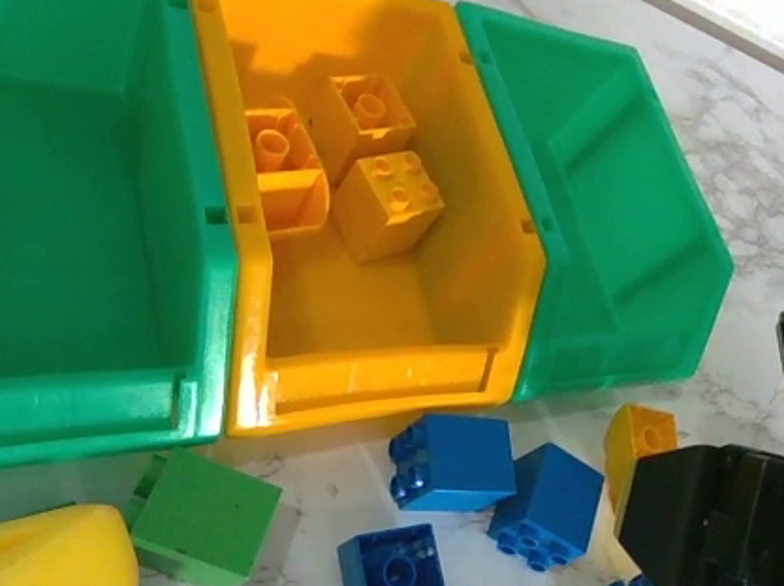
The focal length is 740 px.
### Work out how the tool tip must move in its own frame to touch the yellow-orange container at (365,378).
left 5.1 centimeters, down 8.1 centimeters, forward 15.9 centimeters

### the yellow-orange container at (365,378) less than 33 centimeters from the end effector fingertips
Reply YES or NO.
YES

